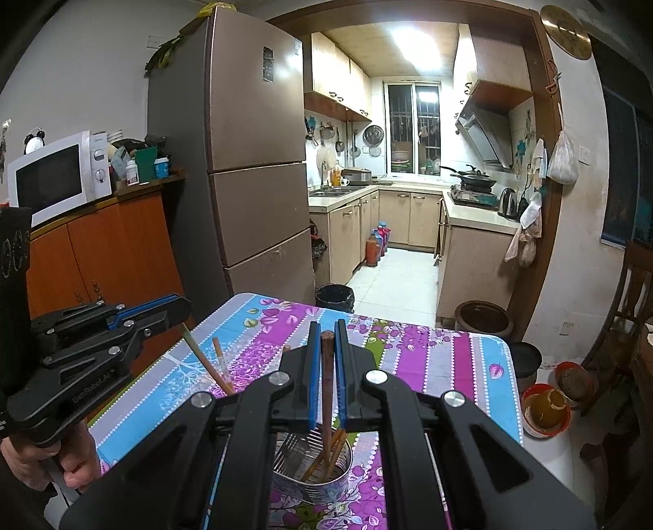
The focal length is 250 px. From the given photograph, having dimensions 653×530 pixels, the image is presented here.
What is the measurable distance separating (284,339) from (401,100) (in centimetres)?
344.4

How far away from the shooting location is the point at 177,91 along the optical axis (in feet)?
2.241

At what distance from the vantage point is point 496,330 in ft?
4.035

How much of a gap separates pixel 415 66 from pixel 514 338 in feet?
9.741

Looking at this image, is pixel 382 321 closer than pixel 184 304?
No

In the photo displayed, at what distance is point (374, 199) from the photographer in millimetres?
2708

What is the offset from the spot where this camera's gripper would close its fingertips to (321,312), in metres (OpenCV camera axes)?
(-0.016, 0.074, 0.523)

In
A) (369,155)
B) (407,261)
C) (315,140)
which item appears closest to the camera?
(315,140)

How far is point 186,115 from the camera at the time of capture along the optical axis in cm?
70.0

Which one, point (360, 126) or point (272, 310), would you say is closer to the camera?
point (272, 310)

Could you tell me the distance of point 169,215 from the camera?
38.22 inches

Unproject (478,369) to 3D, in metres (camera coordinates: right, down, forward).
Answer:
(0.314, 0.207, 0.422)

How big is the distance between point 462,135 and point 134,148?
129.37 inches

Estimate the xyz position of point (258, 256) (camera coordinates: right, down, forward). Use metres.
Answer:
(-0.281, -0.055, 1.000)

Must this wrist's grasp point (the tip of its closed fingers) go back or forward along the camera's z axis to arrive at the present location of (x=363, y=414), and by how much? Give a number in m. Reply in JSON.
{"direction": "back", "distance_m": 0.067}

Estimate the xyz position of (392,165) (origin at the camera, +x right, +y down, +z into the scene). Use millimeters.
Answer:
(889, -1447, 3173)

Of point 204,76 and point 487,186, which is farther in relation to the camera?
point 487,186

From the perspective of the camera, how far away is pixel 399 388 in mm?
67

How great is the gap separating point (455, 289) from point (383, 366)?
1.282 meters

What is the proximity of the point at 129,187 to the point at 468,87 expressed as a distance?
1.984 m

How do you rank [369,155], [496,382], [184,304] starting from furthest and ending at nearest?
[369,155], [496,382], [184,304]

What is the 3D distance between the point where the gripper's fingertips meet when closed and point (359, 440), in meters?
0.306

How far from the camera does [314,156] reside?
241.5cm

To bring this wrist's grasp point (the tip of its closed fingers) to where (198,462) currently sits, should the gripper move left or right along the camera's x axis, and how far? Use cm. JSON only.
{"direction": "left", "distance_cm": 3.2}

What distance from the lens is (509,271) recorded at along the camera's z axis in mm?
1283

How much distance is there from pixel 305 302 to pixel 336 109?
1.956 meters

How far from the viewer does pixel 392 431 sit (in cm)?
5.1
